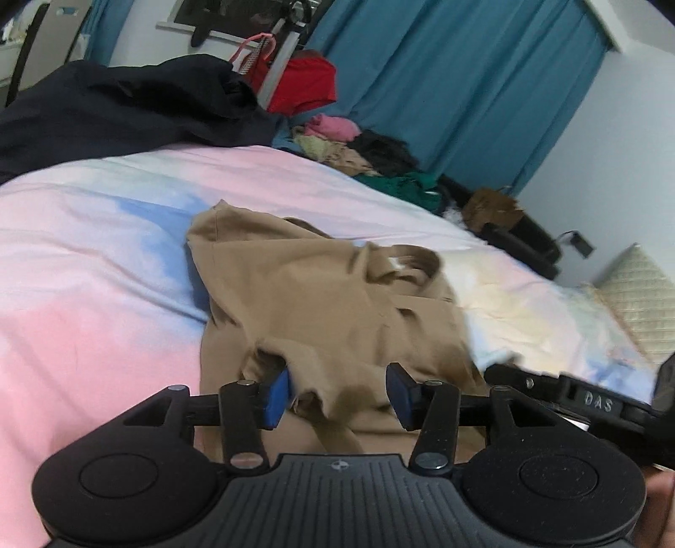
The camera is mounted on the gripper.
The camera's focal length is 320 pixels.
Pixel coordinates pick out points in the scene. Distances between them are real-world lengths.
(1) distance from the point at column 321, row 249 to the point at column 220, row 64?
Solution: 41 centimeters
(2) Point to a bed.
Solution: column 84, row 261
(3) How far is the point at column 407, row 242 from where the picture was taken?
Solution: Roughly 52 centimeters.
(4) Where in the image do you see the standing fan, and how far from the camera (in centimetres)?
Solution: No standing fan in view, so I can't say.
